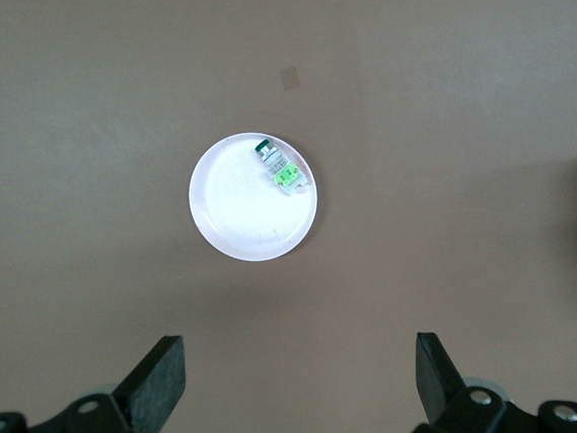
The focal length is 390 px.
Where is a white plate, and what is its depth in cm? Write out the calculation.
Location: (244, 215)
Edges: (207, 151), (298, 242)
Size in pixels = √((298 - 207)² + (242 - 151)²) = 129 px
Physical size ≈ 18.5 cm
Distance from the camera = focal length × physical size / size in pixels = 390 × 18.5 / 129 = 55.9 cm
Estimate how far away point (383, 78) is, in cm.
55.0
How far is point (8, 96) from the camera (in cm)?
58.0
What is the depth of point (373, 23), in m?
0.542
